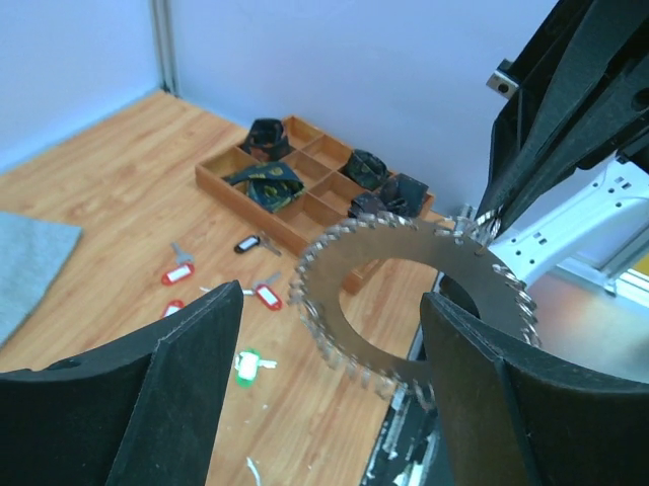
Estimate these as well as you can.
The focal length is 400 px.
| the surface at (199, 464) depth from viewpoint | 10.7 centimeters |
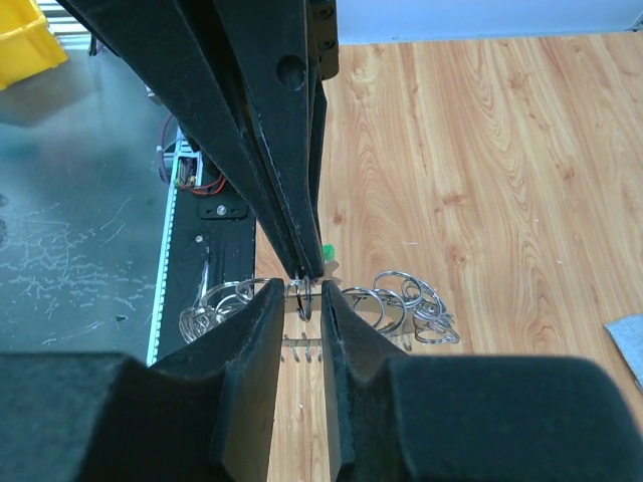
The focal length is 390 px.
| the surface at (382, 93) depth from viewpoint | 64.4 centimeters |
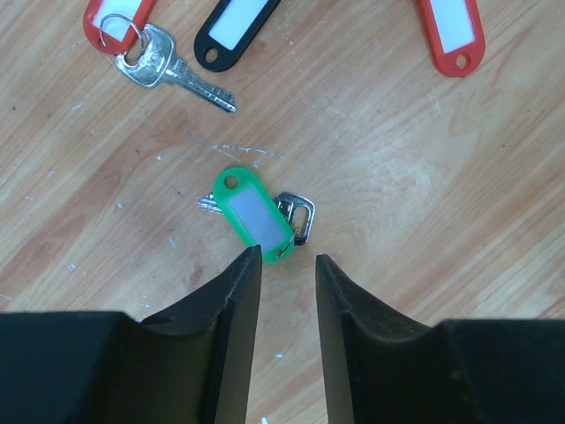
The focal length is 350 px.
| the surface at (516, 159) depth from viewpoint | 16.0 centimeters |
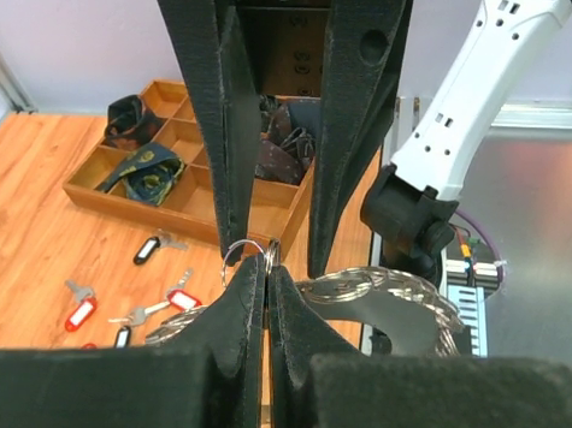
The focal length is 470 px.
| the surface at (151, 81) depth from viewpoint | 81.0 centimeters |
